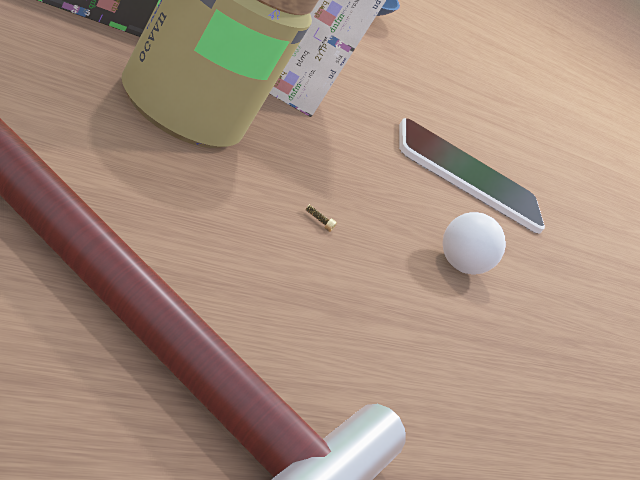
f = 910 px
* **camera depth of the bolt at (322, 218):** 571 millimetres
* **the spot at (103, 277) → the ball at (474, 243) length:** 291 millimetres
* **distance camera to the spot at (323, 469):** 357 millimetres
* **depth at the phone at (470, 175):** 773 millimetres
